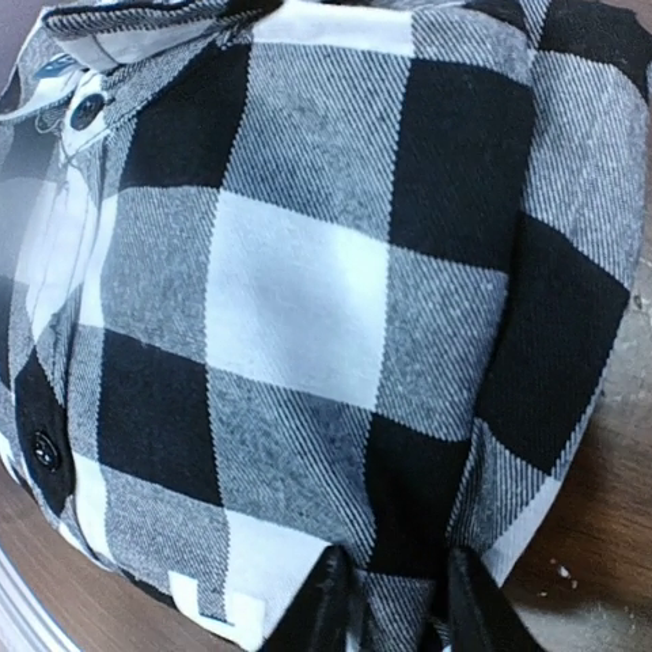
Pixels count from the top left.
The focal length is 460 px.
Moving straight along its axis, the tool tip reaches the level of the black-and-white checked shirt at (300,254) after 2.0 cm.
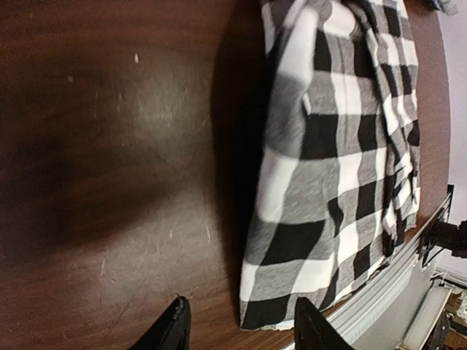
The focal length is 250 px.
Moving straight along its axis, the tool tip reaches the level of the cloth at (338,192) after 12.8 cm.
